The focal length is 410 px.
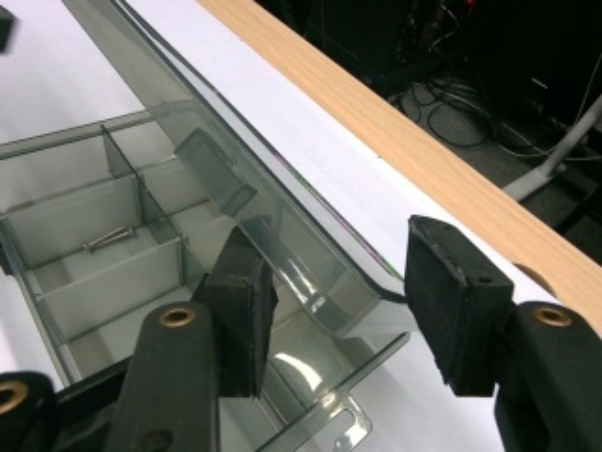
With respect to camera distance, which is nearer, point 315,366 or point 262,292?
point 262,292

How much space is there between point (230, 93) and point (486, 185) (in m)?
0.24

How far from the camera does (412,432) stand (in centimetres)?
19.7

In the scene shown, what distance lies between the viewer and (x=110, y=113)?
0.994 feet

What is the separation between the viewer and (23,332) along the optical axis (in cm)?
19.2

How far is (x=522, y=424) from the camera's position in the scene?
0.07 meters

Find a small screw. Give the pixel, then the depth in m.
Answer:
[110,238], 0.230 m

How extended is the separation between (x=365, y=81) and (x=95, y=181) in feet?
4.76

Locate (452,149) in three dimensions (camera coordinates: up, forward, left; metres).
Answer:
(0.277, 1.475, -0.549)

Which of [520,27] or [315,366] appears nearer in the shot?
[315,366]

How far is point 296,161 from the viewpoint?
31.0cm

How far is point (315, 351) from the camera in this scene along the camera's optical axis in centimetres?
21.2

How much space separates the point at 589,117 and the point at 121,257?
58.56 inches

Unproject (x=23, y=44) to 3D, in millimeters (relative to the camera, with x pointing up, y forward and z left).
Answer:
(150, 337, 228)

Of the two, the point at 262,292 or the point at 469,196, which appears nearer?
the point at 262,292

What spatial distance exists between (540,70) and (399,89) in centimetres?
51.2

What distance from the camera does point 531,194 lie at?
1401mm

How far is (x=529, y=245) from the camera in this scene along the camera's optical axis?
33.0 centimetres
